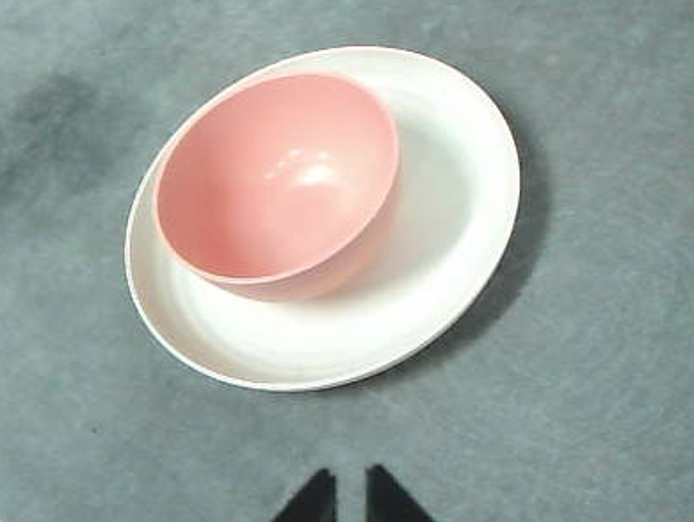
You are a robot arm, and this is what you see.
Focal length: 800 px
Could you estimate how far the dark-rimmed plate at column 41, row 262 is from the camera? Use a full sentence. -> No dark-rimmed plate in view, so I can't say.
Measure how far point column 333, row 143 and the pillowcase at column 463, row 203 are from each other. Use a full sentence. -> I can't tell, because I don't see any pillowcase.
